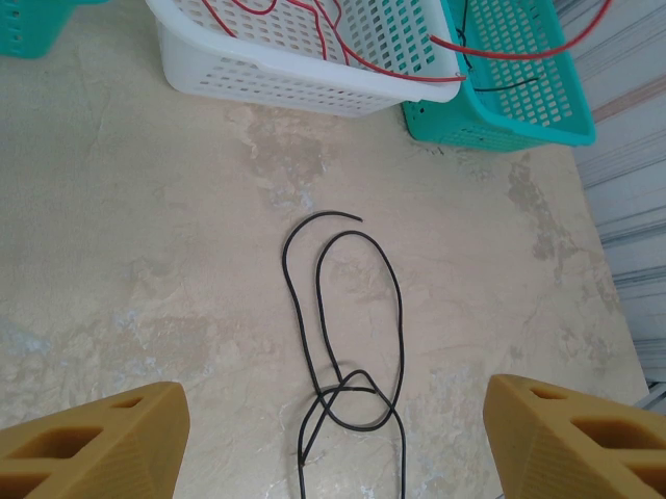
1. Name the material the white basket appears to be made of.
Perforated plastic
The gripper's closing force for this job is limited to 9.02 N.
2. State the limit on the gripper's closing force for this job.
9.02 N
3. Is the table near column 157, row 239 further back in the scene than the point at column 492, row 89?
No.
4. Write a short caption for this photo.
A black cable lies loosely looped in front of white and teal baskets, seen from between two gripper fingers.
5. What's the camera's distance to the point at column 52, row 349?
Close to 9.2 inches.
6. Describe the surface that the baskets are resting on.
They rest on a flat, beige-grey surface with worn, blotchy patches.
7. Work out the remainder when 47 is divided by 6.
The remainder is 5, because 6 times 7 is 42 and 47 minus 42 is 5.
